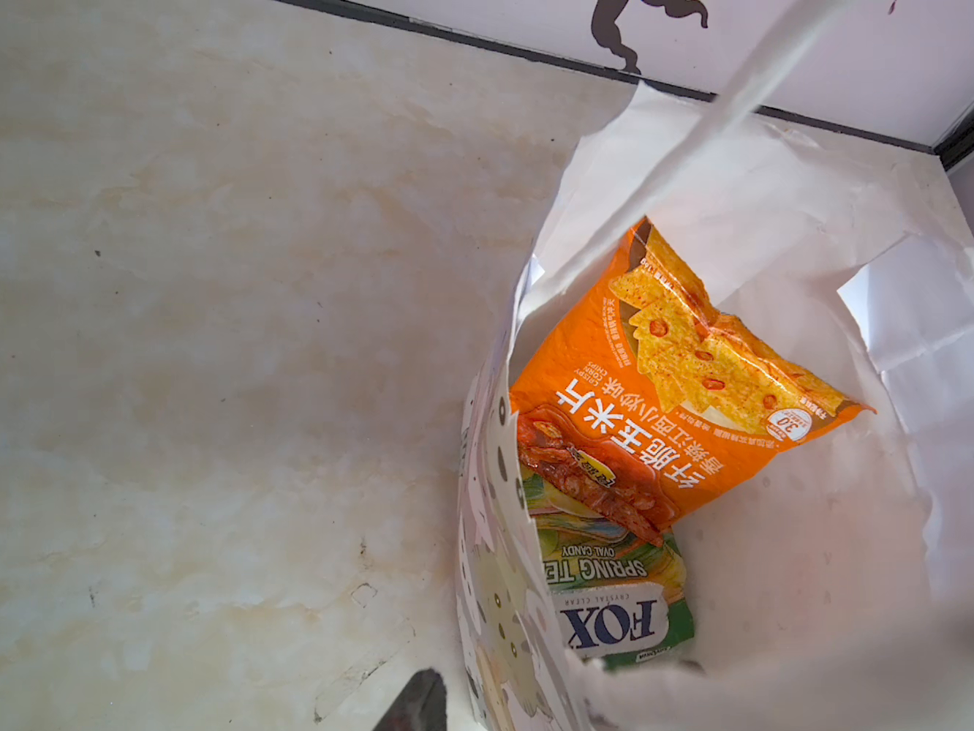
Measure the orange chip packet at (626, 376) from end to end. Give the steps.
Actual span ≈ 12.3 cm
Endpoints: (561, 321), (747, 479)
Apparent span = √((747 - 561)² + (479 - 321)²) = 244 px
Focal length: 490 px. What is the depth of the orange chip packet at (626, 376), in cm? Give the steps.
Depth = focal length · actual span / apparent span = 490 · 12.3 / 244 = 24.7 cm
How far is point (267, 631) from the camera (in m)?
0.293
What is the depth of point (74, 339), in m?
0.305
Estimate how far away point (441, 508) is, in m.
0.346
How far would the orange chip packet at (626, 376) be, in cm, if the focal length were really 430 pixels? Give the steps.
Depth = focal length · actual span / apparent span = 430 · 12.3 / 244 = 21.7 cm
